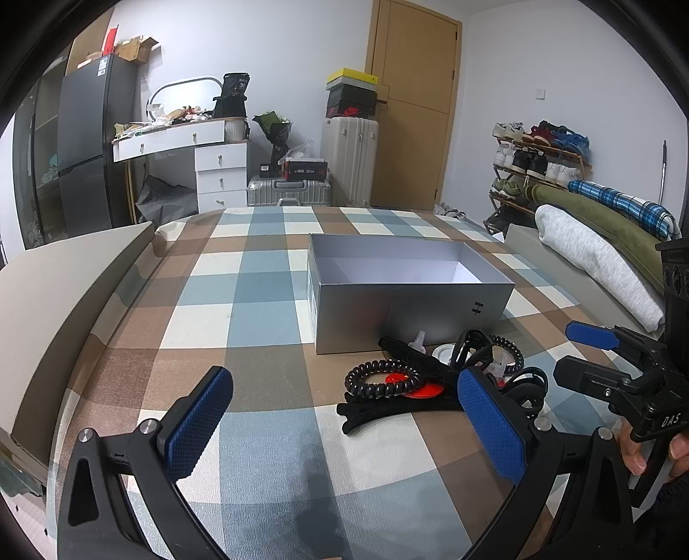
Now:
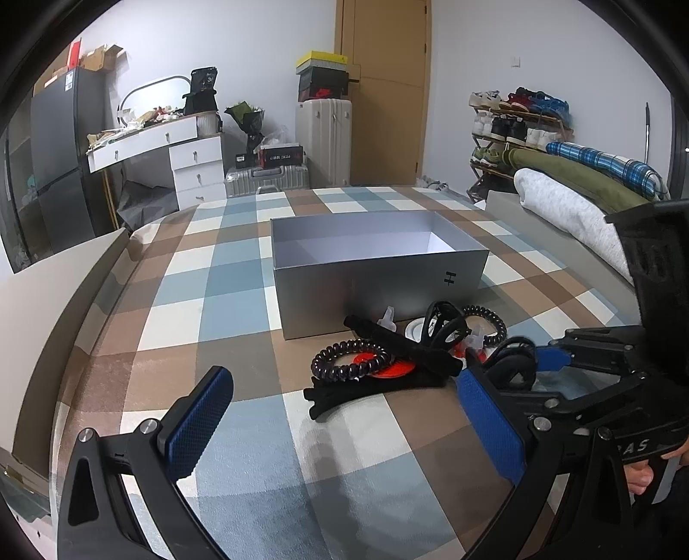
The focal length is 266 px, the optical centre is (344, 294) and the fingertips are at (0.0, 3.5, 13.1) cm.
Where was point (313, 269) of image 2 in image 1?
[354, 288]
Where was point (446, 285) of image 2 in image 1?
[473, 315]
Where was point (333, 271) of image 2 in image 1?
[374, 292]
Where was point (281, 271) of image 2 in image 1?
[325, 287]
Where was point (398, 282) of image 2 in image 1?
[431, 308]
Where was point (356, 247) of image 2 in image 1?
[387, 270]
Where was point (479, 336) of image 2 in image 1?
[502, 365]
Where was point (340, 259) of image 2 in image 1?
[376, 281]
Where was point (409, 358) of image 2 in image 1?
[442, 380]
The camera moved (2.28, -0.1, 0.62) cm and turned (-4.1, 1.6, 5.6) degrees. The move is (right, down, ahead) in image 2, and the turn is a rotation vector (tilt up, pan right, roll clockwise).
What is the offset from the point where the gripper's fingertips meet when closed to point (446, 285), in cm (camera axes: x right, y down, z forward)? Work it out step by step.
Match in image 1: (473, 315)
Lens distortion: too large to triangulate
Depth by eye ≈ 21.4 cm
Right of the camera ≈ 8.6 cm
Down from the camera ≈ -0.7 cm
Offset = (right, down, depth) - fingertips = (8.6, -0.7, 21.4) - (0.0, 3.5, 13.1) = (8.6, -4.2, 8.3) cm
Between the fingers? no
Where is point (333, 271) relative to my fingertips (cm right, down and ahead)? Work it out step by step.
Match in image 1: (374, 292)
Lens distortion: small
Corrected for the turn = (374, 292) rotated by (4.1, -1.6, -5.6) degrees = (365, 270)
Shift in x = 365 - 333 = 32 px
Pixels from centre = 365 - 344 = 21 px
Depth = (focal length × move right - pixels from centre × move ahead) / shift = (266 × 2.28 - 21 × 0.62) / 32 = (606.48 - 13.02) / 32 = 593.46 / 32 = 18.5 cm
Right of the camera = (x - centre x) × depth / focal length = (333 - 344) × 18.5 / 266 = -0.8 cm
Down from the camera = (y - centre y) × depth / focal length = (271 - 294) × 18.5 / 266 = -1.6 cm
Offset = (right, down, depth) - fingertips = (-0.8, -1.6, 18.5) - (0.0, 3.5, 13.1) = (-0.8, -5.1, 5.4) cm
Between the fingers? no
